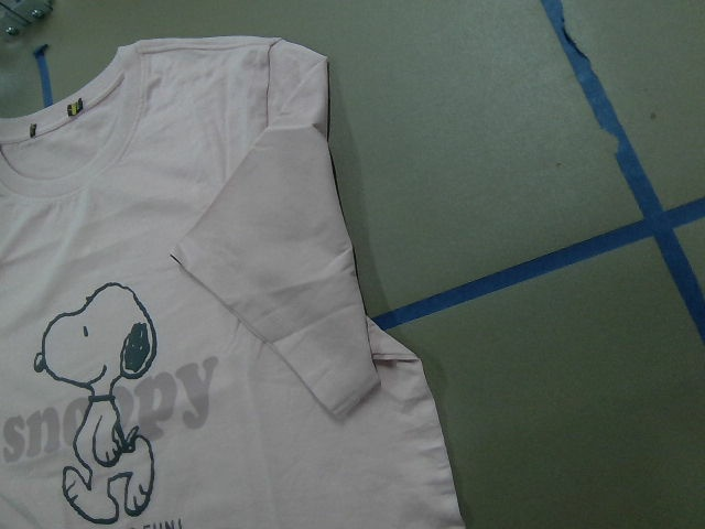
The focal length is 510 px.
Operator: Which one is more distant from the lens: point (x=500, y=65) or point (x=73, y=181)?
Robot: point (x=73, y=181)
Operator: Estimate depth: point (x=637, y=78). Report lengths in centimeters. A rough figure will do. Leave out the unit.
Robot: 29
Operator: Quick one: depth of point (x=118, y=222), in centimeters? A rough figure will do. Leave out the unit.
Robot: 40
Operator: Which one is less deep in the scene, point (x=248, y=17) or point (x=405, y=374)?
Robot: point (x=405, y=374)
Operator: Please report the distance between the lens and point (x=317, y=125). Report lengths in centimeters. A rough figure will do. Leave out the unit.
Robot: 35
